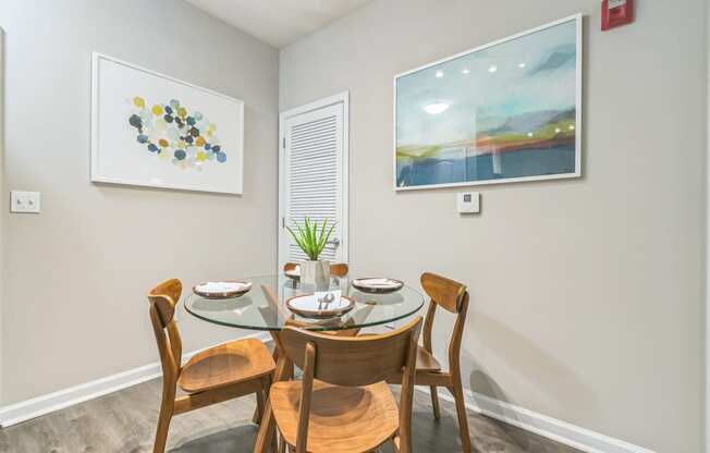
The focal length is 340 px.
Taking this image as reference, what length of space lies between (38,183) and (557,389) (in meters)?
3.09

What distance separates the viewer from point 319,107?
2.95m

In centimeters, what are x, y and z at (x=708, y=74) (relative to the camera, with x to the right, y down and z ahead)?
(145, -62, 142)

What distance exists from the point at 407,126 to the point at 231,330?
2.27 metres

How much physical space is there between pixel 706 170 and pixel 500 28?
1.23 m

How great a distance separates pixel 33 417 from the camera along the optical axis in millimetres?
1945

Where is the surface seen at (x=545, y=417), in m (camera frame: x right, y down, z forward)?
(1.01, 1.01, 1.83)

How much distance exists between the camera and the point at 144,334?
2451 millimetres

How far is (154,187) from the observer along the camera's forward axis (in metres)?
2.47

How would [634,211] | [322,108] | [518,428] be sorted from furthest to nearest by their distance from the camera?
[322,108], [518,428], [634,211]

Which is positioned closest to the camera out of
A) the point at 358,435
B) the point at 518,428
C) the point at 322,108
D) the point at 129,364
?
the point at 358,435

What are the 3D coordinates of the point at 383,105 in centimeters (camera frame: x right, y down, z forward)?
(21, -89, 252)

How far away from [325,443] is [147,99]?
2.45 meters

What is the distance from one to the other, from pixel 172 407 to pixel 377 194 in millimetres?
1782

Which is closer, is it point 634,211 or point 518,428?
point 634,211

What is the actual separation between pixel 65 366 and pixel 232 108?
214 centimetres

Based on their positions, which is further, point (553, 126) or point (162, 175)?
point (162, 175)

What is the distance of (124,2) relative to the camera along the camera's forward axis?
2316 millimetres

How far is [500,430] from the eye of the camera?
6.17 ft

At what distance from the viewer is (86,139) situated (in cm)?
216

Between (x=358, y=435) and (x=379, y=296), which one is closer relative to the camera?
(x=358, y=435)

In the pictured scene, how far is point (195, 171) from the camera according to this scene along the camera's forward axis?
269 cm

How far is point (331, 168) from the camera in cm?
289
